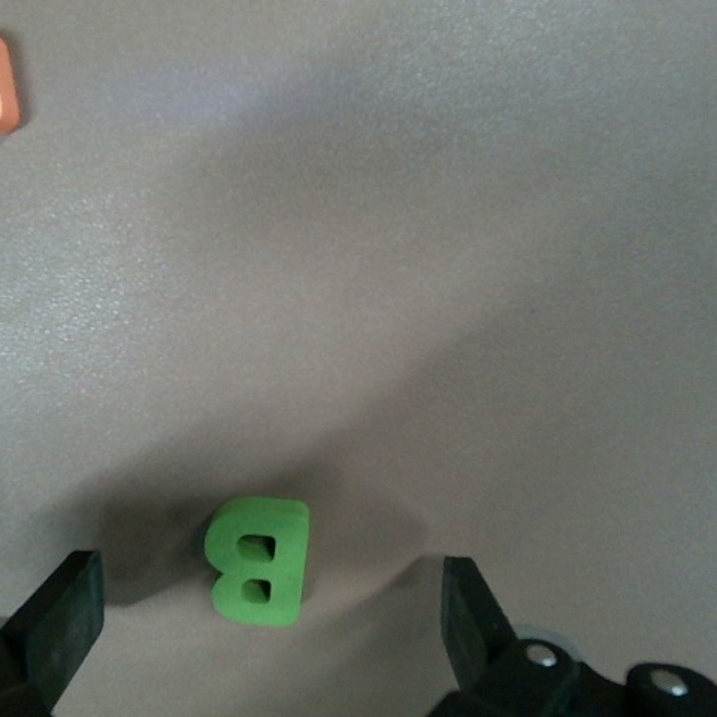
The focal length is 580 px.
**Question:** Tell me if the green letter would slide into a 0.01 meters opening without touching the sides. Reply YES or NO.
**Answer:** NO

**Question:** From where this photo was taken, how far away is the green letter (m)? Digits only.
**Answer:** 0.146

